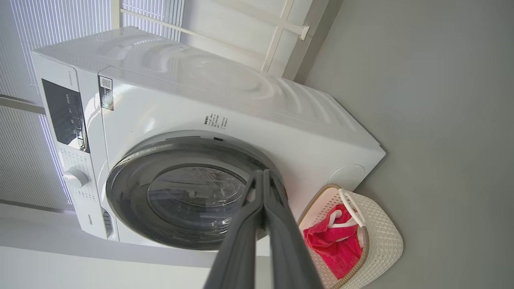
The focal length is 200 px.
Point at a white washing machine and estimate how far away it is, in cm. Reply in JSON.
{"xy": [170, 119], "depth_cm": 42.0}
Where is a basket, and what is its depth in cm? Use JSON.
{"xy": [380, 241], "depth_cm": 41.1}
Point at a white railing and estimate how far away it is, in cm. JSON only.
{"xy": [252, 11], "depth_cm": 103.9}
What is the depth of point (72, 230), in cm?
160.6
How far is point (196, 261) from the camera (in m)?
1.66
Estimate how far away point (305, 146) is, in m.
0.48
